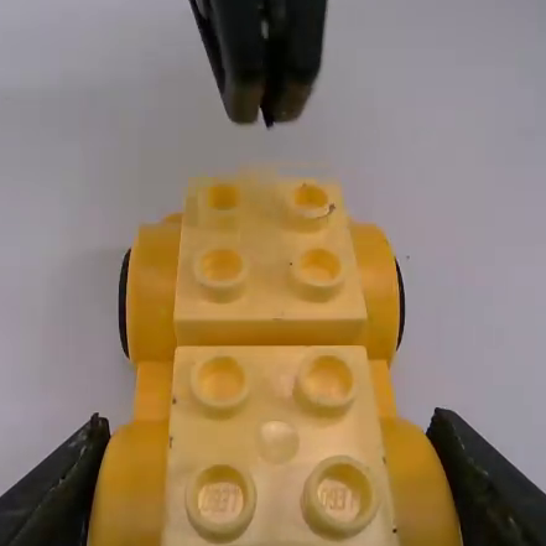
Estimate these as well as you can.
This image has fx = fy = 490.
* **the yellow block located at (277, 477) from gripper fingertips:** 2.7 centimeters
